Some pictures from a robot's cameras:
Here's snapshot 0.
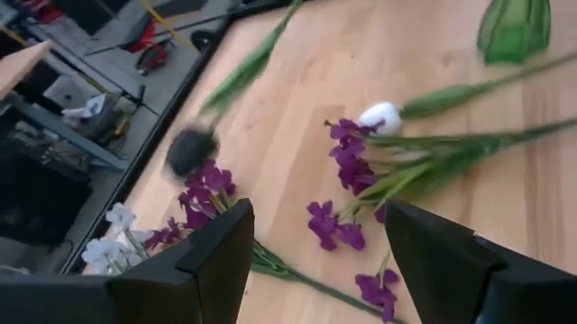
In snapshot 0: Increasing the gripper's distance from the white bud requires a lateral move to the left.
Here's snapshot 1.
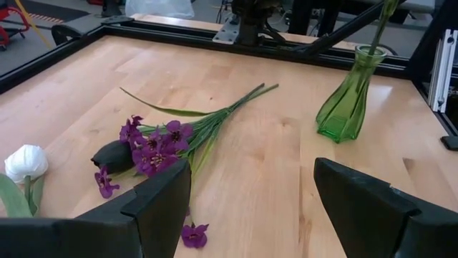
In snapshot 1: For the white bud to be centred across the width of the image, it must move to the right.
